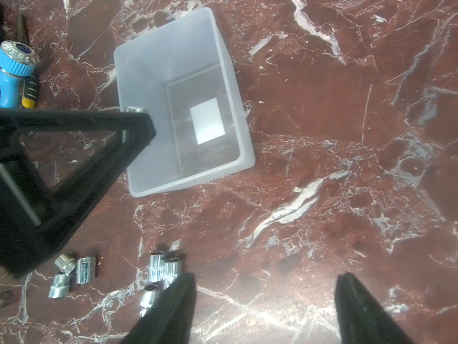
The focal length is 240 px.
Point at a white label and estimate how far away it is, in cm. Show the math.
Position in the image: (205, 113)
Edge pixels: (202, 103), (211, 139)
Span in pixels = √((211 − 202)² + (139 − 103)²) = 37 px
Actual span ≈ 4.4 cm
Distance = focal length × actual span ÷ span in pixels = 240 × 4.4 ÷ 37 = 28.5 cm
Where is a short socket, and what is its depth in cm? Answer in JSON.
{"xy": [59, 286], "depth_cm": 27.5}
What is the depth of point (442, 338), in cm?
20.0
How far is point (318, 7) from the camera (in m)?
0.276
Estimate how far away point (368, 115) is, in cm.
24.4
